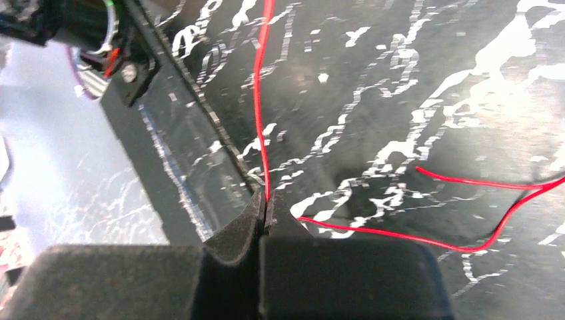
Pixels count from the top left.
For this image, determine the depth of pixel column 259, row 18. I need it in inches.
~9.3 inches.

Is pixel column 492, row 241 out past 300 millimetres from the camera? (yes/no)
No.

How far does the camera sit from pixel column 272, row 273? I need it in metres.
~0.032 metres.

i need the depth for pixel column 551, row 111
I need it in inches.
~5.7 inches.

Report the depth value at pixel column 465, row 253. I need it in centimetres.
~16.6 centimetres.

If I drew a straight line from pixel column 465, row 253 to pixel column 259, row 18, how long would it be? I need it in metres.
~0.223 metres.

